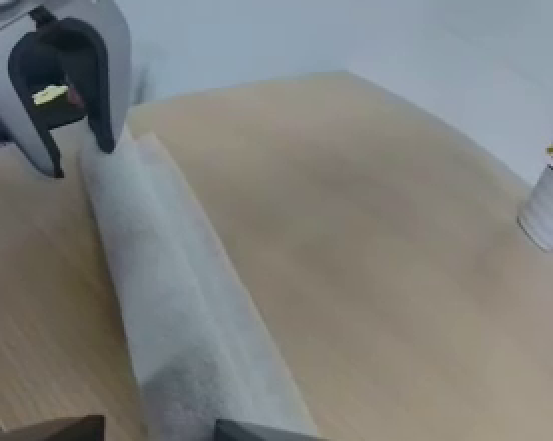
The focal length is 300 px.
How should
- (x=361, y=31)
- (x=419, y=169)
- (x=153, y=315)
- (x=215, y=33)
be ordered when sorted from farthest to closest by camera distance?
(x=215, y=33) → (x=361, y=31) → (x=419, y=169) → (x=153, y=315)

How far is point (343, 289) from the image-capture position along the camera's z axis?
21.1cm

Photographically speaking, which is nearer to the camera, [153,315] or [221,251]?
[153,315]

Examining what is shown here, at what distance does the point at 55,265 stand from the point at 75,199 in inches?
2.56

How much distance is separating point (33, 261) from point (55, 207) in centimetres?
5.3

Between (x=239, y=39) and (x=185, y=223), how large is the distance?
39.45 inches

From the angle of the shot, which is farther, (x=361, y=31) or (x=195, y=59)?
(x=195, y=59)

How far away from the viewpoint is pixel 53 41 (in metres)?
0.146

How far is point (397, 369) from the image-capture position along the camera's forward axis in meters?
0.179

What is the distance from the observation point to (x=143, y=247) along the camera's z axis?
0.534 ft

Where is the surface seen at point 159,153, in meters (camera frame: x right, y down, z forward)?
(-0.102, -0.064, 0.261)

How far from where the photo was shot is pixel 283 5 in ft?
2.871

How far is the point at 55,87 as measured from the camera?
1.040m

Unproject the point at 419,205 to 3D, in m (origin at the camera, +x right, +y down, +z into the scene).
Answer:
(0.163, -0.019, 0.360)

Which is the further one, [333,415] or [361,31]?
[361,31]

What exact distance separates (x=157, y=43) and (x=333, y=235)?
4.215 feet

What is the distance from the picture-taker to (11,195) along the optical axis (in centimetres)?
16.8

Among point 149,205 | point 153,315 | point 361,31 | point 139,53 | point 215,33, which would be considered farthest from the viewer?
point 139,53

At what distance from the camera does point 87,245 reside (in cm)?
16.1

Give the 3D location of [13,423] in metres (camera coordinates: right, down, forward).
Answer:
(-0.106, 0.087, 0.076)

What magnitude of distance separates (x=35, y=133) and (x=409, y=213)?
0.341 metres

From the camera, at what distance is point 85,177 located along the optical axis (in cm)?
20.5

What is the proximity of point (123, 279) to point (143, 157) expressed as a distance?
14.0cm
